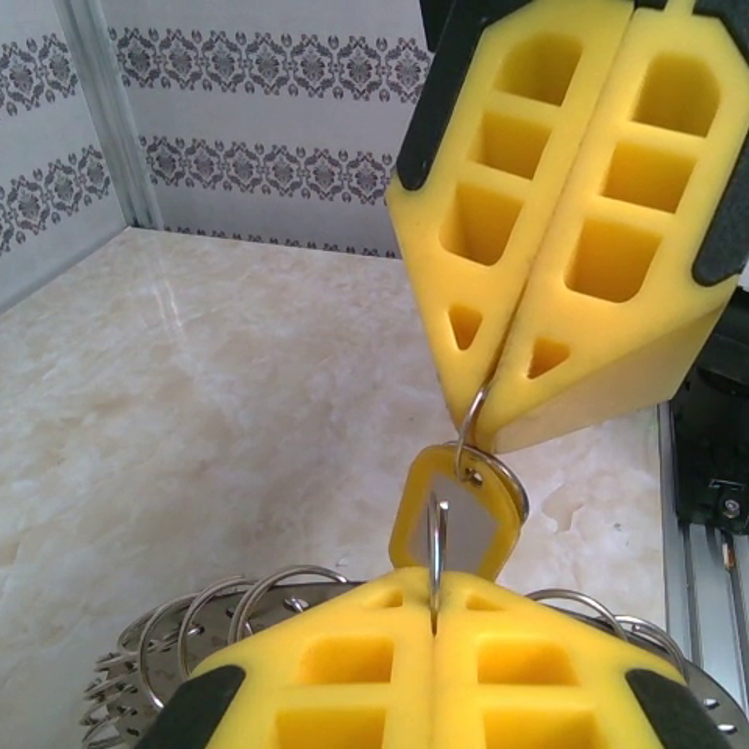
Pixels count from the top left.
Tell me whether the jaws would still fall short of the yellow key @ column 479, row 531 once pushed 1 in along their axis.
no
